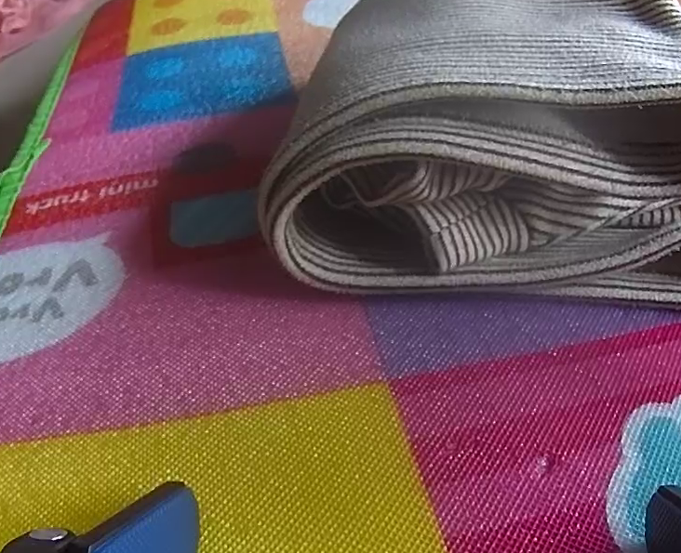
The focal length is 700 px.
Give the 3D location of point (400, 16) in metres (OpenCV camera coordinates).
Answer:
(0.019, -0.090, 0.228)

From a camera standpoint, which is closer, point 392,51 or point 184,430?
point 184,430

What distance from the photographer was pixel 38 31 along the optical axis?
781mm

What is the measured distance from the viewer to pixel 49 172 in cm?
30.3

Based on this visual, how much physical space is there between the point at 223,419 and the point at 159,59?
0.284 m

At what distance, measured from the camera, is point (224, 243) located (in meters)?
0.245

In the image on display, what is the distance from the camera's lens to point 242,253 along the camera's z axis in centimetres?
23.8

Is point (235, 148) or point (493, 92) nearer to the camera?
point (493, 92)

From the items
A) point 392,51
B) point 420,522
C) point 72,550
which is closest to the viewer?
point 72,550

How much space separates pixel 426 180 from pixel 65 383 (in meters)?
0.118

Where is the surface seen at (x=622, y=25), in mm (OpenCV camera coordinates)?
(92, -86, 209)

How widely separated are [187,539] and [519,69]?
14.5cm

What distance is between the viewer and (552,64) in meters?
0.184

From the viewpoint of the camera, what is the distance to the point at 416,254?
0.207 m

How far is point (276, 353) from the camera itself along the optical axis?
0.645 feet

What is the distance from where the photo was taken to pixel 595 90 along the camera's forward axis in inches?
6.81

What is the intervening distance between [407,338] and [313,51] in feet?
0.792

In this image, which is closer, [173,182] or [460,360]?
[460,360]

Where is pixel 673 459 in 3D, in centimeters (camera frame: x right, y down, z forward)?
(8.3, 4.5, 15.6)

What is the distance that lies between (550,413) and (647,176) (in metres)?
0.074

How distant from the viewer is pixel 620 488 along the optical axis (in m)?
0.151

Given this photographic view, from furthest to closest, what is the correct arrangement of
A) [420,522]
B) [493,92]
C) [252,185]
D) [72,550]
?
[252,185]
[493,92]
[420,522]
[72,550]

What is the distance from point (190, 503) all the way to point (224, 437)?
31 millimetres
